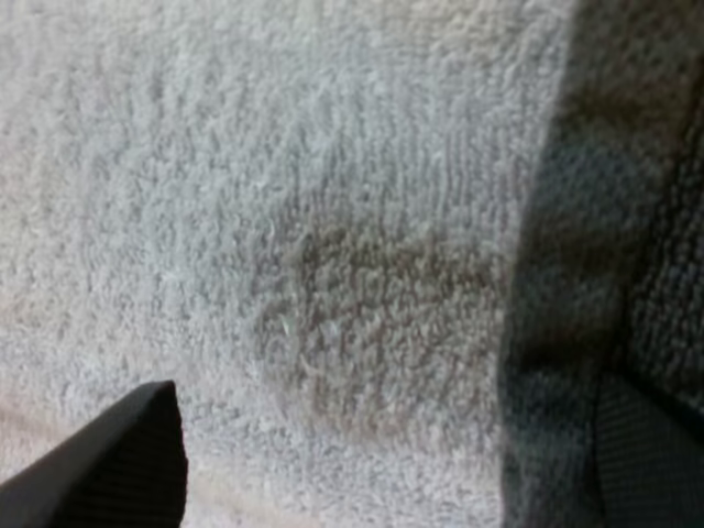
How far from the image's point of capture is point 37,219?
0.569 feet

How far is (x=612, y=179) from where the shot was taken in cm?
10.8

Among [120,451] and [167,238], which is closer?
[120,451]

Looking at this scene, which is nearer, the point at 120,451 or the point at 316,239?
the point at 120,451

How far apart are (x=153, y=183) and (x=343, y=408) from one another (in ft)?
0.221

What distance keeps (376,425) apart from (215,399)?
0.043 metres

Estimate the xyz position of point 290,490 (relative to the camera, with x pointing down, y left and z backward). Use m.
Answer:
(0.051, 0.017, -0.161)

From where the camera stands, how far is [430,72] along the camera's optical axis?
12.3 cm

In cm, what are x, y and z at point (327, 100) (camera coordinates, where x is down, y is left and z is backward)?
(-3.4, 0.7, -13.2)

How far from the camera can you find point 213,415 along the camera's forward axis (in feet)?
0.541

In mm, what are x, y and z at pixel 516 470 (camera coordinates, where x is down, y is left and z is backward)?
(38, -30, -131)

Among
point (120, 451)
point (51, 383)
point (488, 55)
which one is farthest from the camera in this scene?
point (51, 383)

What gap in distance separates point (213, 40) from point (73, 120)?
4.5 centimetres

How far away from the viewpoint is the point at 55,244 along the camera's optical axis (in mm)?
173

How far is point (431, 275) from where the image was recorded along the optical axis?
13.2 cm

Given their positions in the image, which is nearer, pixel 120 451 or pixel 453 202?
pixel 120 451

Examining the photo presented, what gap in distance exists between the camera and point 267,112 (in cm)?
13.8

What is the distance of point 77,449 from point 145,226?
0.273ft

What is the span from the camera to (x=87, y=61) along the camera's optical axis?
15.4 centimetres

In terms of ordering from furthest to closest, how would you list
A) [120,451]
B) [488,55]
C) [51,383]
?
[51,383]
[488,55]
[120,451]

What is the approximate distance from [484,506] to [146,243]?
0.317 feet

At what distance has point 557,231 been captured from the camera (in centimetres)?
11.3

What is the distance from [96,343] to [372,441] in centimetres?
7.9
